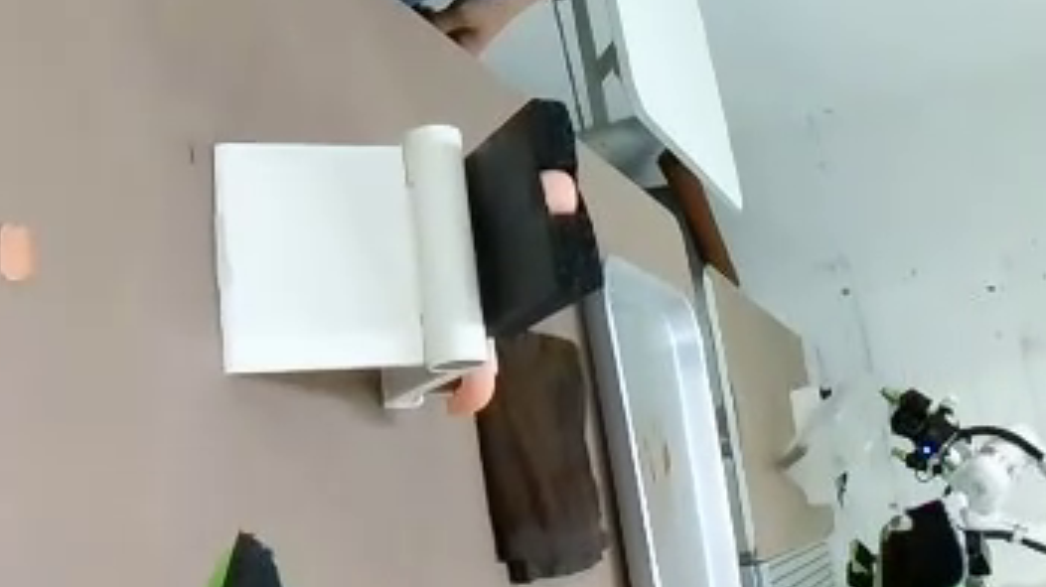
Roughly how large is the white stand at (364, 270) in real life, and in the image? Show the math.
Actual size ≈ 10.9 cm
Edge pixels: (217, 284), (476, 261)
Size in the image = sqrt((476 - 217)^2 + (284 - 261)^2) = 260 px
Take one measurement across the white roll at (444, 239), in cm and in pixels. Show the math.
Actual size ≈ 10.9 cm
Edge pixels: (432, 125), (458, 371)
Size in the image = sqrt((458 - 432)^2 + (371 - 125)^2) = 247 px
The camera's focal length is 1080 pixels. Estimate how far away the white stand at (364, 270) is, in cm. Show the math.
Depth = focal length * actual size / size in the image = 1080 * 10.9 / 260 = 45.3 cm
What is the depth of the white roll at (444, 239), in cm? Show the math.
Depth = focal length * actual size / size in the image = 1080 * 10.9 / 247 = 47.7 cm
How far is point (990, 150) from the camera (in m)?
3.54
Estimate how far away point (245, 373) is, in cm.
44.2
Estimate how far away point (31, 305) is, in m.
0.34
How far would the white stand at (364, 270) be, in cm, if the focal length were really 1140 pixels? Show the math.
Depth = focal length * actual size / size in the image = 1140 * 10.9 / 260 = 47.8 cm
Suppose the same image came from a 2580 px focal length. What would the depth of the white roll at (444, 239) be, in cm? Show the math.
Depth = focal length * actual size / size in the image = 2580 * 10.9 / 247 = 113.9 cm
